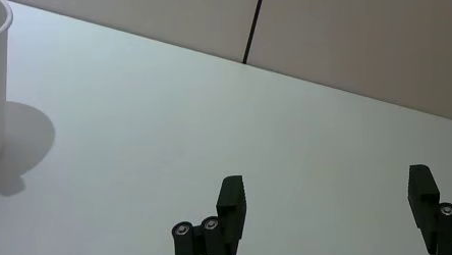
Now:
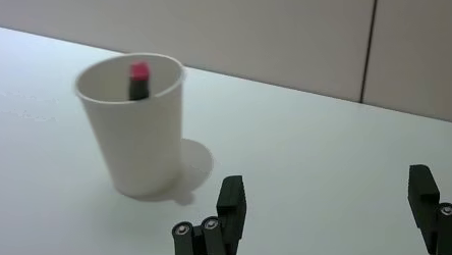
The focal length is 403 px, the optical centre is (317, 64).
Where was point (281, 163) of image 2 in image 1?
[149, 135]
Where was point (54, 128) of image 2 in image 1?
out of view
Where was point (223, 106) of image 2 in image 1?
[70, 59]
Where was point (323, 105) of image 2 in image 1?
[201, 64]
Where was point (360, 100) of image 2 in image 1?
[244, 60]
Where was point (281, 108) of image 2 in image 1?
[150, 66]
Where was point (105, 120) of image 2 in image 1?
out of view
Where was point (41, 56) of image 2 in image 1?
out of view
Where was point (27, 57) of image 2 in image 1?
out of view
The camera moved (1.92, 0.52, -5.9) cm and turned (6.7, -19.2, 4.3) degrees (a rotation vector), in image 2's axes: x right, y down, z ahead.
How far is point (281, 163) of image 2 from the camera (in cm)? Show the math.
In image 1: (149, 135)
Lens distortion: small
Corrected for the turn = (149, 135) rotated by (-6.7, 19.2, -4.3) degrees = (297, 185)
Parallax in y = 185 − 163 = 22 px
Pixels from centre = 185 − 64 = 121 px
Depth = (focal length × move down − pixels from centre × move ahead) / parallax = (403 × 0.52 − 121 × (-5.9)) / 22 = (209.56 − (-713.9)) / 22 = 923.46 / 22 = 42.0 cm
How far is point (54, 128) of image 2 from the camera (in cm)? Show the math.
In image 1: out of view, so can't triangulate
Depth by eye ≈ 44.9 cm
